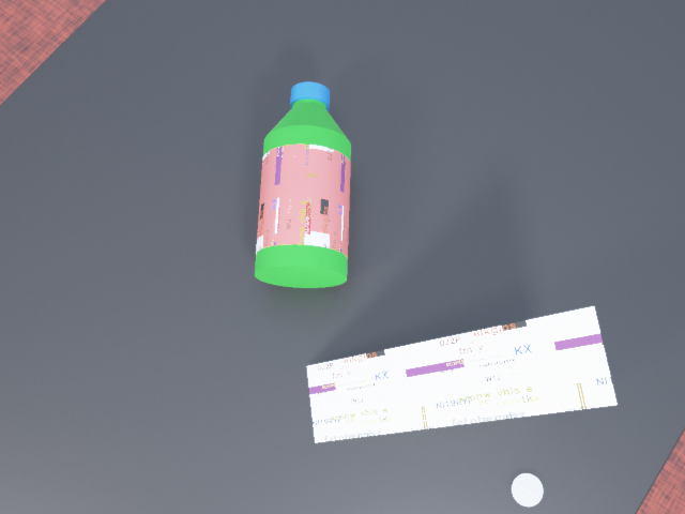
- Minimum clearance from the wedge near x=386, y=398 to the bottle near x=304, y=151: 2 inches
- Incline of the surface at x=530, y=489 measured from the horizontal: 0 degrees
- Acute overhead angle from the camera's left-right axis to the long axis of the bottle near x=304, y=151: 88 degrees
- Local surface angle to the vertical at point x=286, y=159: 67 degrees
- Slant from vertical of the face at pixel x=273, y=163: 47 degrees
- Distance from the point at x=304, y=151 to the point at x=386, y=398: 7 inches
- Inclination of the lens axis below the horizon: 74 degrees
